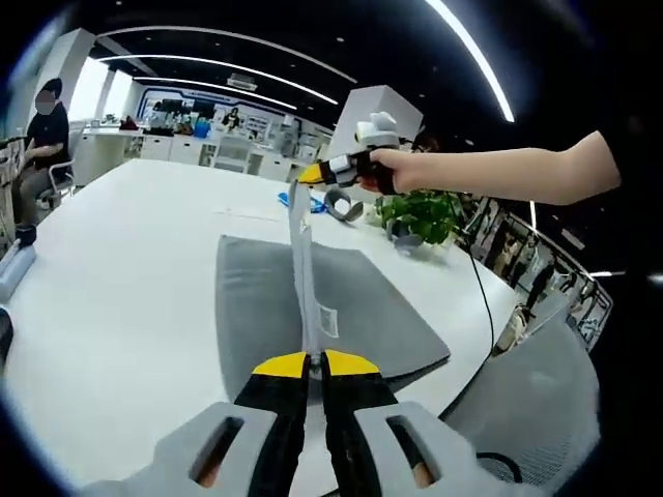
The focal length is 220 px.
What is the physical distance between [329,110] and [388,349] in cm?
661.2

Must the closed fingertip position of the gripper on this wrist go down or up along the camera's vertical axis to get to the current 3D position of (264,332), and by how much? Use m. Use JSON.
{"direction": "down", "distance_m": 0.046}

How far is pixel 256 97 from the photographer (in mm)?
4891

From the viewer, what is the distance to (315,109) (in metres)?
5.469

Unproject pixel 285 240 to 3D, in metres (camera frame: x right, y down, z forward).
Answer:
(-0.091, -0.026, 0.503)

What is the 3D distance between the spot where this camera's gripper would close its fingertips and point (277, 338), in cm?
14.2

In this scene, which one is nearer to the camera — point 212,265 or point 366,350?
point 366,350

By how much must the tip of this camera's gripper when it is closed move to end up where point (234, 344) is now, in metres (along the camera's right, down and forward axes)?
(-0.096, 0.050, 0.088)

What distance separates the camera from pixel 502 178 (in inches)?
8.25

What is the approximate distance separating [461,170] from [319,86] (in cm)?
529.1

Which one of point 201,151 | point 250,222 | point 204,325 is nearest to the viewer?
point 204,325

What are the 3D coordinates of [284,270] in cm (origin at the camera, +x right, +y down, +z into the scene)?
(-7.1, 3.3, 38.4)

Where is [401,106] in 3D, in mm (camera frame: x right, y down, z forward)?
(1362, -2588, 3093)

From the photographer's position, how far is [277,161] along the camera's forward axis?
105.10 inches

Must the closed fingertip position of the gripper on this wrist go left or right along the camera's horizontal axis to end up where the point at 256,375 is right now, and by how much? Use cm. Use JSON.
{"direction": "left", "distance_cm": 2.5}

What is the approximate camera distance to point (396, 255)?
0.731 metres

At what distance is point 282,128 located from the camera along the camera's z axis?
565.7 cm

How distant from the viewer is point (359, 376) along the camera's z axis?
78mm

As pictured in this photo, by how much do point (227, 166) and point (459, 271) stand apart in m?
2.628

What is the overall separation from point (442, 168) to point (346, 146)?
12.180ft

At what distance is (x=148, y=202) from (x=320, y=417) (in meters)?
0.563

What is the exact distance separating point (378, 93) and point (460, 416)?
13.415 feet

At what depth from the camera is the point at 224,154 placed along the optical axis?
7.562 feet

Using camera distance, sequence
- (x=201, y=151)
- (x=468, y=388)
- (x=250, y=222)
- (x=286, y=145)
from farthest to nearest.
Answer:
(x=286, y=145) → (x=201, y=151) → (x=250, y=222) → (x=468, y=388)

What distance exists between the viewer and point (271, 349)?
0.227 meters

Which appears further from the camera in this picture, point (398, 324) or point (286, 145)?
point (286, 145)

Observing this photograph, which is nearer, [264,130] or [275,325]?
[275,325]
